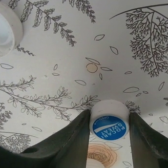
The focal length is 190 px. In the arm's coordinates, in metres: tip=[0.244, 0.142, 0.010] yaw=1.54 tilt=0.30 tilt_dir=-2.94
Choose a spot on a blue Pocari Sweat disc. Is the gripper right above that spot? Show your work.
Blue Pocari Sweat disc: pixel (109, 126)
Going straight down, the gripper lands at: (109, 115)
Gap right in the image ~ 0.002 m
Gap up in the image ~ 0.001 m
Image right, in the arm's axes = (cos(yaw), sin(yaw)) = (cos(1.54), sin(1.54)) = (0.031, 1.000)
Image up, in the arm's axes = (-sin(yaw), cos(yaw)) = (-1.000, 0.031)
Move = gap right * image right + gap up * image up = 0.002 * (0.031, 1.000) + 0.001 * (-1.000, 0.031) = (-0.001, 0.002) m
New position = tip + move = (0.244, 0.142) + (-0.001, 0.002) = (0.243, 0.144) m
Length of the move = sqrt((-0.001)**2 + 0.002**2) = 0.002 m
Lined up (within 0.02 m)? 0.002 < 0.02, so yes
